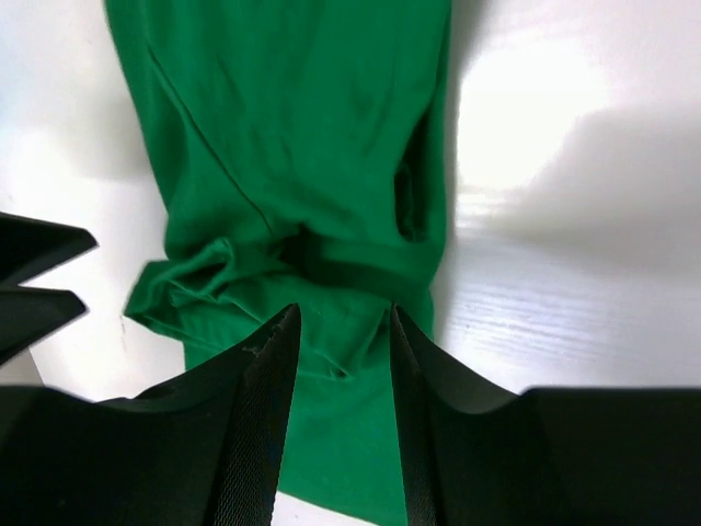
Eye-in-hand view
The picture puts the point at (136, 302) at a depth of 22.8 cm.
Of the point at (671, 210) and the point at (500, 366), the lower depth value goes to the point at (671, 210).
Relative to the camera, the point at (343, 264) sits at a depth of 20.4 cm.
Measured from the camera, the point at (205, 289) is 19.7 cm away.
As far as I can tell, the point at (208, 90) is 19.8 cm from the camera.
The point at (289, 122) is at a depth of 19.3 cm.
